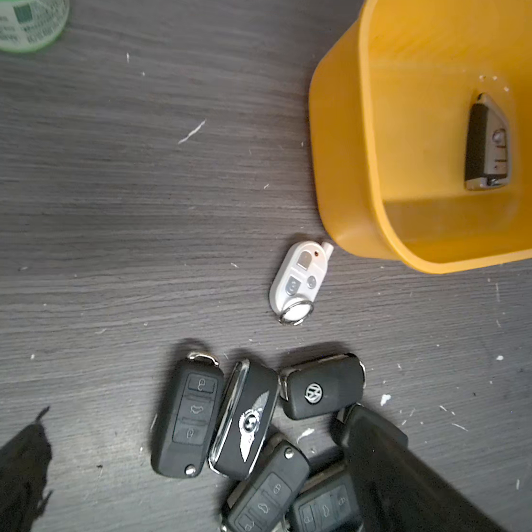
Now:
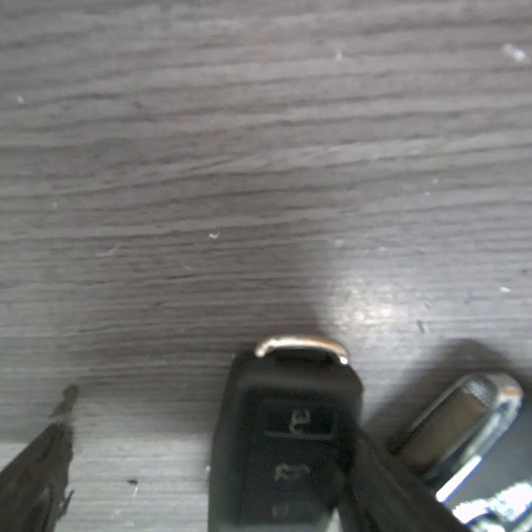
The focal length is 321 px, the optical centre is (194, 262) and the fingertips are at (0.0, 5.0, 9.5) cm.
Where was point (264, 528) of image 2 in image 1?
[182, 447]
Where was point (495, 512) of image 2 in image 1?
[252, 414]
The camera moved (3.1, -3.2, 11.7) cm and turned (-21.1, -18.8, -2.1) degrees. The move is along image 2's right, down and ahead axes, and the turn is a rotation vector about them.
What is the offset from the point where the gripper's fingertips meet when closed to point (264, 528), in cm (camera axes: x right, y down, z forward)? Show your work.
Match in image 1: (182, 447)
Lens distortion: small
Without the rotation = (182, 447) rotated by (21.1, 18.8, 2.1) degrees = (282, 316)
Shift in y = 316 - 528 = -212 px
Pixels from centre = 316 - 262 = 54 px
Depth = (focal length * move down - pixels from centre * move ahead) / shift = (321 * (-3.2) - 54 * 11.7) / (-212) = (-1027.2 - 631.8) / (-212) = -1659 / (-212) = 7.8 cm
Right of the camera: about 1.7 cm
Down from the camera: about 6.1 cm
From the fingertips = (right, down, depth) - fingertips = (1.7, 6.1, 7.8) - (0.0, 5.0, 9.5) = (1.7, 1.1, -1.7) cm
Would closing now pinch that exact spot? yes
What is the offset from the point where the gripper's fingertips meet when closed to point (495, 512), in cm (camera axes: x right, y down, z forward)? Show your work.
Match in image 1: (252, 414)
Lens distortion: small
Without the rotation = (252, 414) rotated by (21.1, 18.8, 2.1) degrees = (357, 298)
Shift in y = 298 - 512 = -214 px
Pixels from centre = 298 - 262 = 36 px
Depth = (focal length * move down - pixels from centre * move ahead) / shift = (321 * (-3.2) - 36 * 11.7) / (-214) = (-1027.2 - 421.2) / (-214) = -1448.4 / (-214) = 6.8 cm
Right of the camera: about 6.4 cm
Down from the camera: about 5.0 cm
From the fingertips = (right, down, depth) - fingertips = (6.4, 5.0, 6.8) - (0.0, 5.0, 9.5) = (6.4, 0.0, -2.7) cm
Would closing now pinch that exact spot? no
